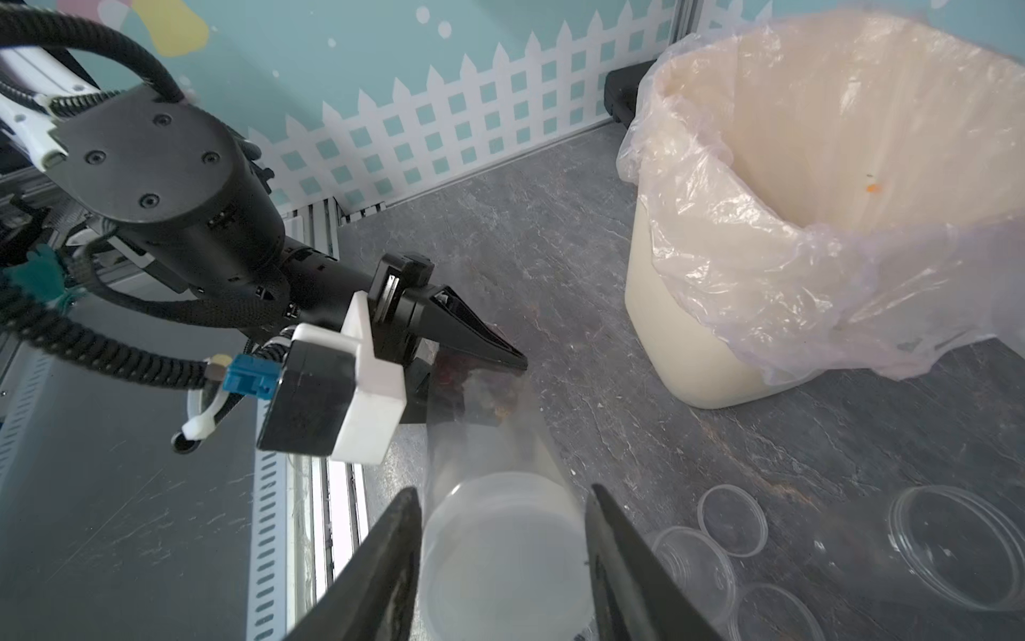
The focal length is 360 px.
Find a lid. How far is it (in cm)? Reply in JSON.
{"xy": [731, 517], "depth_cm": 34.4}
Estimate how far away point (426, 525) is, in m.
0.106
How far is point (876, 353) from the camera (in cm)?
20.0
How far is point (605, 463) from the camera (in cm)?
38.3
